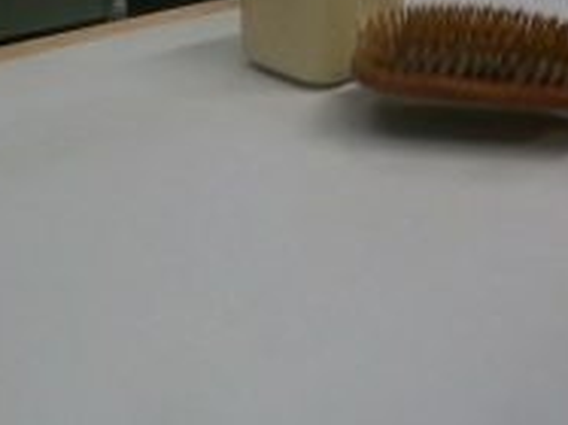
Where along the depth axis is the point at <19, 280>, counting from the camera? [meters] Estimated at 0.24 m.
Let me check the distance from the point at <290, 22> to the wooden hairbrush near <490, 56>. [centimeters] 12 cm
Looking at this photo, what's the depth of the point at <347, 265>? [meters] Depth: 0.26 m.
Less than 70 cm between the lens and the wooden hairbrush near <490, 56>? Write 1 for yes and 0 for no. 1
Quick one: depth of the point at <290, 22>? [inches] 16 in.
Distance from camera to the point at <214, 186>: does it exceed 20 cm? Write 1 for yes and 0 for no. 1
